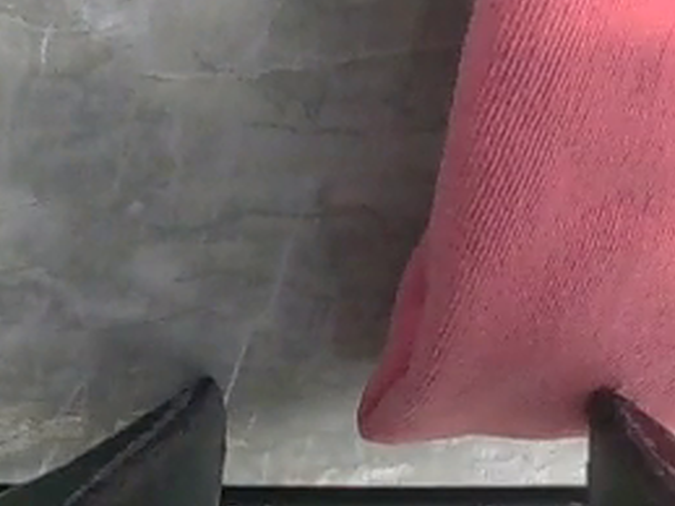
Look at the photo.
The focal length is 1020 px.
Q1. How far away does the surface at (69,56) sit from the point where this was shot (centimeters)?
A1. 11.5 centimeters.

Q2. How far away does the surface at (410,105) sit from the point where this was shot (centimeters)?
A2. 12.8 centimeters.

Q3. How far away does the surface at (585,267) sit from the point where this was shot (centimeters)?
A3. 13.4 centimeters.

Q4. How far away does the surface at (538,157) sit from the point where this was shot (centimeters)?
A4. 12.3 centimeters.

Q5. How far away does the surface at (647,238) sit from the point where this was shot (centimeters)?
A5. 13.4 centimeters.

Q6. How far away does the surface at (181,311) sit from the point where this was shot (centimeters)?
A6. 14.1 centimeters.

